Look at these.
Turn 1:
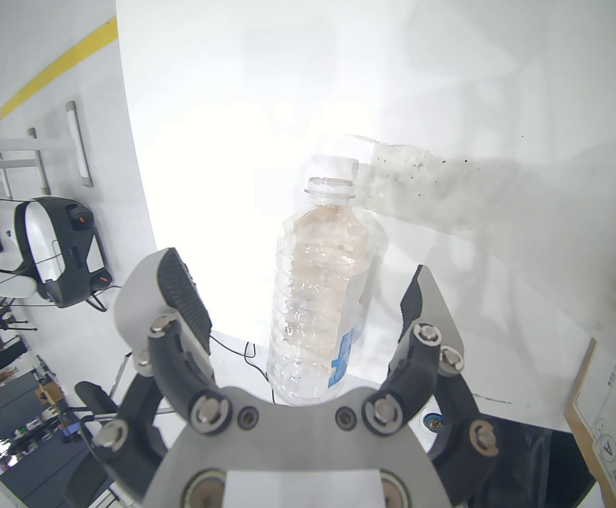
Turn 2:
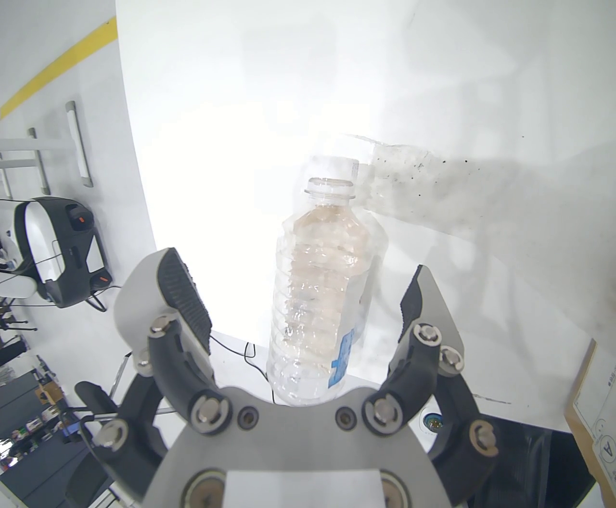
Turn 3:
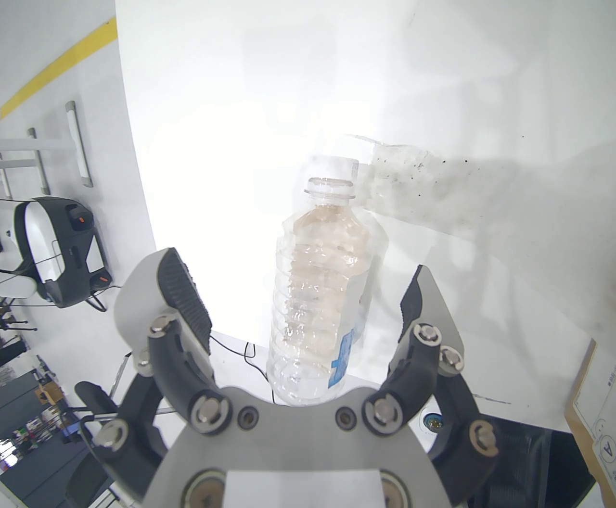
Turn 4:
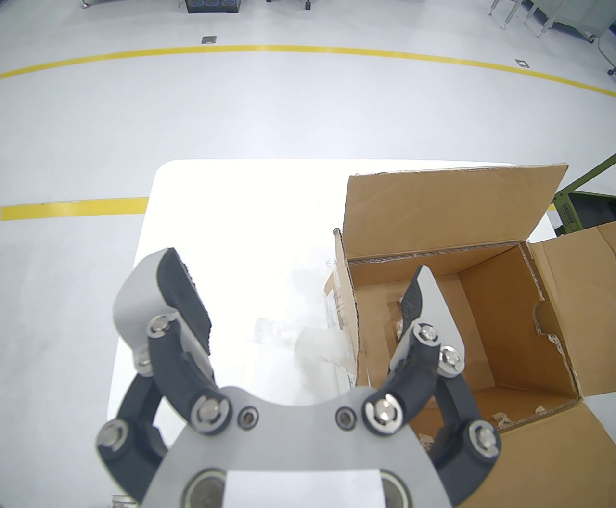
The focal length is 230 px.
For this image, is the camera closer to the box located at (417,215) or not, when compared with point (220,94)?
yes

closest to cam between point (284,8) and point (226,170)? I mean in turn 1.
point (284,8)

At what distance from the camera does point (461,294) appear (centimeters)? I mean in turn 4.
~47.2 cm

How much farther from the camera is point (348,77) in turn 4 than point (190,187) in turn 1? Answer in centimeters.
145.7 cm

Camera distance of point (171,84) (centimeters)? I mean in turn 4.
~156.3 cm

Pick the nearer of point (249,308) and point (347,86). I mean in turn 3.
point (347,86)

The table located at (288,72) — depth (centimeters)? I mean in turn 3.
~15.8 cm

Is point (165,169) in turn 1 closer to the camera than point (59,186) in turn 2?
yes

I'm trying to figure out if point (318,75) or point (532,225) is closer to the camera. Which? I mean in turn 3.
point (532,225)

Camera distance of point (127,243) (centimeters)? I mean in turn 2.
~132.5 cm

